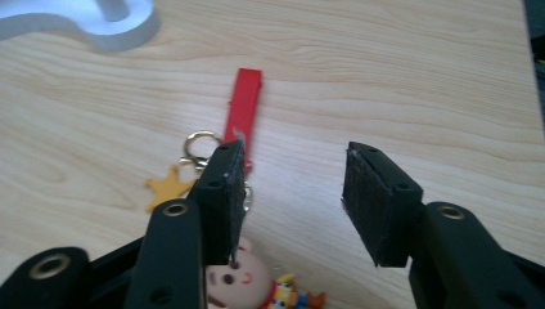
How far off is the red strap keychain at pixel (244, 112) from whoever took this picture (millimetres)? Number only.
178

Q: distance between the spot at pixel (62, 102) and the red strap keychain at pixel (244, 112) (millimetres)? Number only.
130

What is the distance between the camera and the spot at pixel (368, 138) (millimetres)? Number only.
181

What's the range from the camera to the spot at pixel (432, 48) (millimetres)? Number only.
224

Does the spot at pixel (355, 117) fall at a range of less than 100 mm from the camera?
nope

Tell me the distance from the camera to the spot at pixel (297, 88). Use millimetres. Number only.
201

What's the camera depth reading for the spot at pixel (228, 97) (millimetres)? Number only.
196

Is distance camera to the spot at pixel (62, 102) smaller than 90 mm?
nope

